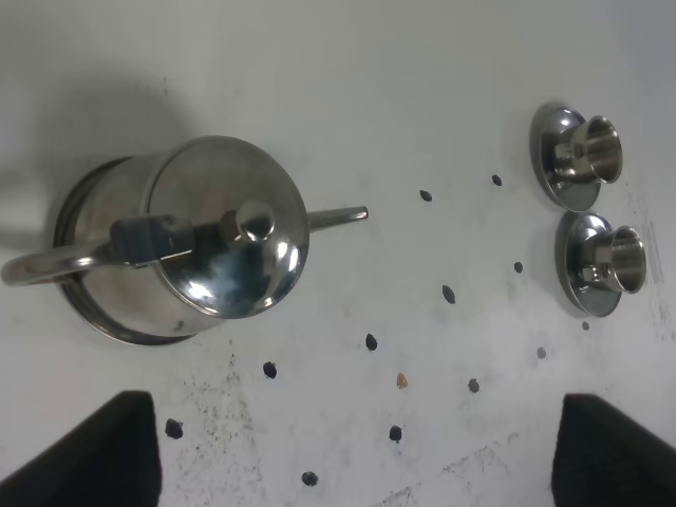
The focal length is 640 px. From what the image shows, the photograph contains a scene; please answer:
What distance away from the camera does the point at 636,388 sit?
661mm

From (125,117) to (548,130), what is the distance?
1.359 ft

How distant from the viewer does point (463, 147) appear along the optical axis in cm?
50.9

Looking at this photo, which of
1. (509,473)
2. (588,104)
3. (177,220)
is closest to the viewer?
(177,220)

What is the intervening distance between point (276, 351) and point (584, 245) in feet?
1.215

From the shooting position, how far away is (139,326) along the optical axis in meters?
0.277

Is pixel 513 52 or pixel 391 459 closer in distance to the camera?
pixel 391 459

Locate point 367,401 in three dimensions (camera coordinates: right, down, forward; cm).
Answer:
(1.5, 9.1, 40.3)

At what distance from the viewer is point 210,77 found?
0.351 m

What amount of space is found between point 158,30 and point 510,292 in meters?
0.337

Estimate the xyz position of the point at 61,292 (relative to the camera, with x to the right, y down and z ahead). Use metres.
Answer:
(-0.126, 0.015, 0.289)

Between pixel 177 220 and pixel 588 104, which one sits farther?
pixel 588 104

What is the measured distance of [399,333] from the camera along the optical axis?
431 millimetres

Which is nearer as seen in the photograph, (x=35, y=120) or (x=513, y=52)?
(x=35, y=120)

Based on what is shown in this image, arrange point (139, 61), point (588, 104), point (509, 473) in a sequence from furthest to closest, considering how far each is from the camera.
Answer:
point (588, 104)
point (509, 473)
point (139, 61)

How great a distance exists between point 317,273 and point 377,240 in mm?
59

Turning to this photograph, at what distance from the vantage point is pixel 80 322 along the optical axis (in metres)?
0.293

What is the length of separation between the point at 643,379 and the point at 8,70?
25.17 inches

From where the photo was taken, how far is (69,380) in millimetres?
287

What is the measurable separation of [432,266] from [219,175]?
247 mm

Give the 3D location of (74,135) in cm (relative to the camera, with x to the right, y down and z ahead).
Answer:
(-12.4, -5.6, 29.9)

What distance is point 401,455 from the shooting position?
0.418 m

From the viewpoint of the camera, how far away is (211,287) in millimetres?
238
